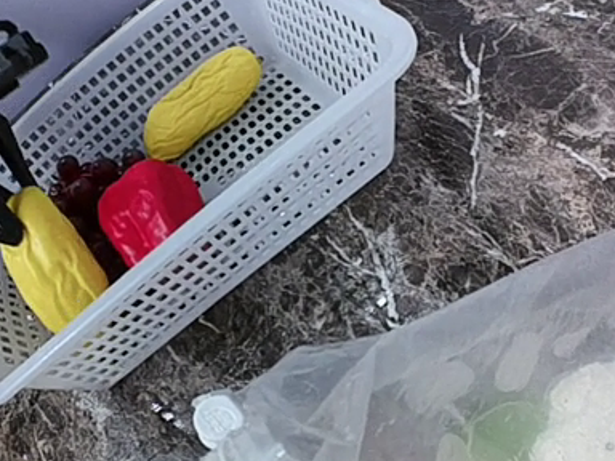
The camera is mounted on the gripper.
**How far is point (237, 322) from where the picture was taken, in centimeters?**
36.1

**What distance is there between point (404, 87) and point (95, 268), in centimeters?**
26.5

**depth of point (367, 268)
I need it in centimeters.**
34.3

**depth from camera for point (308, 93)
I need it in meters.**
0.442

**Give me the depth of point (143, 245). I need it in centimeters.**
35.2

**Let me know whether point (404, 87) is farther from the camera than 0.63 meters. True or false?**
False

